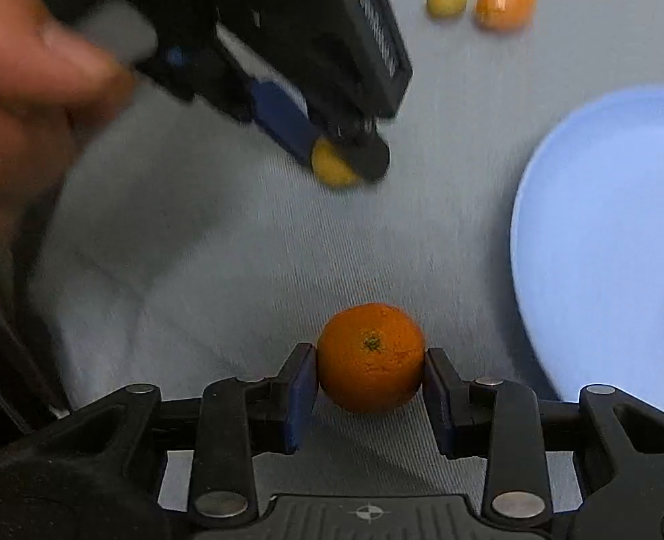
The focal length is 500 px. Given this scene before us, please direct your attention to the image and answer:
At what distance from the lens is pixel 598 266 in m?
0.195

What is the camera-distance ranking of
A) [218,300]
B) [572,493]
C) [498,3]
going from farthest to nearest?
[498,3]
[218,300]
[572,493]

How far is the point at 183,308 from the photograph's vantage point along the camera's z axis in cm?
23.4

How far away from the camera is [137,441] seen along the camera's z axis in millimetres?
75

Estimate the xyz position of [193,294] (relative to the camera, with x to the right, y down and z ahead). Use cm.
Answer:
(-6.7, 1.2, 23.7)

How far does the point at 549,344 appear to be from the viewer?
179 mm

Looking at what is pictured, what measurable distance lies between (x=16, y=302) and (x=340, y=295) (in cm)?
20.2

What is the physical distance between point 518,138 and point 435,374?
168 mm

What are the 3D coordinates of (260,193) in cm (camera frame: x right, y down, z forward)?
(-3.7, -3.9, 25.8)

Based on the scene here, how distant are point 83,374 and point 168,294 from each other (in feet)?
0.202

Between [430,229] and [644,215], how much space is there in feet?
0.336

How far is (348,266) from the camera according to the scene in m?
0.225

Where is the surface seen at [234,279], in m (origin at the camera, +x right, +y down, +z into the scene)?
(-0.046, 0.005, 0.236)

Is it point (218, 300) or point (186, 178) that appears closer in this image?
point (218, 300)

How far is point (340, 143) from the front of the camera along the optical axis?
0.188 m

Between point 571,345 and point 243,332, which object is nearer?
point 571,345

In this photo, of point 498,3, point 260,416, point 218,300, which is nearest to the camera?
point 260,416

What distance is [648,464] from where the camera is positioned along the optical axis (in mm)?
59

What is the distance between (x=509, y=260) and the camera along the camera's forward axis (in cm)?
20.9

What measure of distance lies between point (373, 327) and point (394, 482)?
71 millimetres

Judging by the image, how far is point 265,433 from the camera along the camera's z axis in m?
0.097

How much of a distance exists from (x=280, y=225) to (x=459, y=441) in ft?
0.550

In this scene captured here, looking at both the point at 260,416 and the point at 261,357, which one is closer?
the point at 260,416
